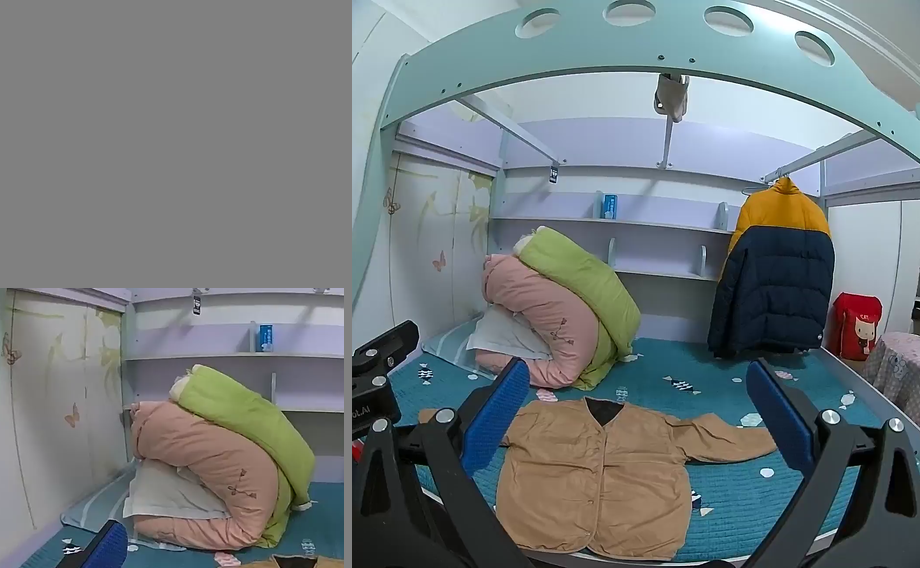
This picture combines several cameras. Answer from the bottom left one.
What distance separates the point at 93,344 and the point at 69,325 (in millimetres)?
185

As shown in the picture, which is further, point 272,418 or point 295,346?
point 295,346

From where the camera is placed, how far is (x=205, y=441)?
0.938m

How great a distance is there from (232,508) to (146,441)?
363 mm

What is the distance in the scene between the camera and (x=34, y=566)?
82.4cm

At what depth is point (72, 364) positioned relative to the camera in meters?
1.143

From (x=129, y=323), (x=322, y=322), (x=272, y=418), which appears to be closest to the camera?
(x=272, y=418)

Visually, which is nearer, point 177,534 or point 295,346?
point 177,534

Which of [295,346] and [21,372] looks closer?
[21,372]

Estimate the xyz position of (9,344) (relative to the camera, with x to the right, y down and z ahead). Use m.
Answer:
(-0.529, -0.255, 0.824)

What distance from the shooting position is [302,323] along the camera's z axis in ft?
4.112

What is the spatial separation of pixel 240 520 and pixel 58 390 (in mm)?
793

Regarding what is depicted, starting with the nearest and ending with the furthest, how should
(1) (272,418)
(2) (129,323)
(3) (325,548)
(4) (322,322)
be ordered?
(3) (325,548) < (1) (272,418) < (4) (322,322) < (2) (129,323)

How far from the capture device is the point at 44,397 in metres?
1.003

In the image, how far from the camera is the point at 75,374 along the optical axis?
116.4 cm

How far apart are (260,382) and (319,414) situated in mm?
323

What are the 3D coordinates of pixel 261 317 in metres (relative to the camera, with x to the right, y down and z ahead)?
(0.402, -0.530, 1.316)

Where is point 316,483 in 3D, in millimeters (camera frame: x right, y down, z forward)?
(710, 277, 1348)

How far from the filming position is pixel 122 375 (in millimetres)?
1517

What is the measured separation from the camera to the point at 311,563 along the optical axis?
2.482ft

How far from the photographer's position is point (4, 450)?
32.79 inches

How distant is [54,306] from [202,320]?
28.74 inches

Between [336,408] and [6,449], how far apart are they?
51.67 inches
